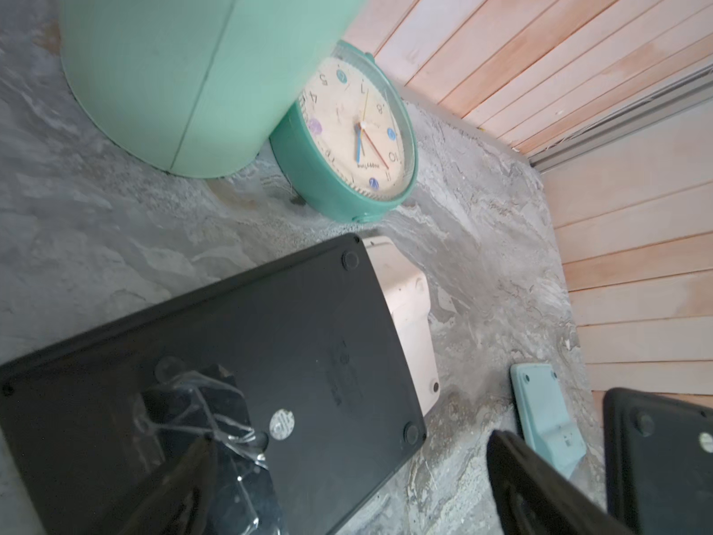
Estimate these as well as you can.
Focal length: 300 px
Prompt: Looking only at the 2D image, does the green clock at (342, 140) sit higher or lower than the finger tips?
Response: The green clock at (342, 140) is higher in the 2D image.

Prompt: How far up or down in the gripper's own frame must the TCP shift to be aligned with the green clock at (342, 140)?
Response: In gripper coordinates, the vertical correction needed to align with the green clock at (342, 140) is 7.2 cm up.

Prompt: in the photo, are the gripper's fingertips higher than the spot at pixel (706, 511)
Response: Yes.

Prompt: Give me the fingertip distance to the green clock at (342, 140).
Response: The distance from the fingertips to the green clock at (342, 140) is 17.3 cm.

